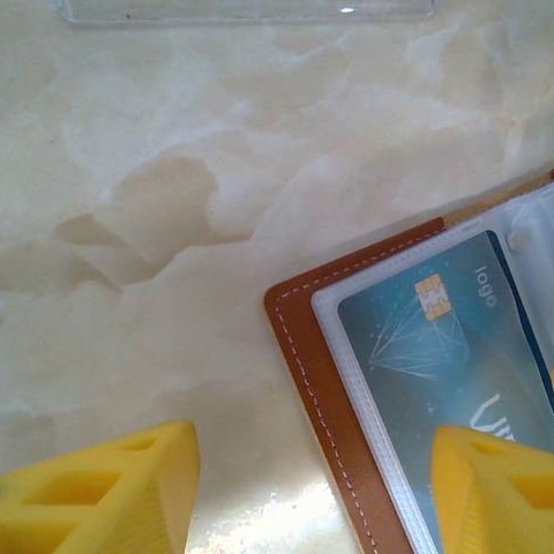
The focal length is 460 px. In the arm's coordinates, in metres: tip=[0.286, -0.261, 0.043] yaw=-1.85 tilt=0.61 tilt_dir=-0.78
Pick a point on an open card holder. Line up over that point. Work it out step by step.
Open card holder: at (301, 358)
Spot straight below the gripper: (280, 416)
Error right in the image ≈ 0.004 m
Error up in the image ≈ 0.016 m
Image right, in the arm's axes = (cos(yaw), sin(yaw)) = (cos(-1.85), sin(-1.85)) = (-0.276, -0.961)
Image up, in the arm's axes = (-sin(yaw), cos(yaw)) = (0.961, -0.276)
Move = error right × image right + error up × image up = 0.004 × (-0.276, -0.961) + 0.016 × (0.961, -0.276) = (0.014, -0.008) m
New position = tip + move = (0.286, -0.261) + (0.014, -0.008) = (0.300, -0.269) m
Distance to move = √(0.014² + (-0.008)²) = 0.016 m
Lined up to begin with (within 0.02 m)? 0.016 < 0.02, so yes
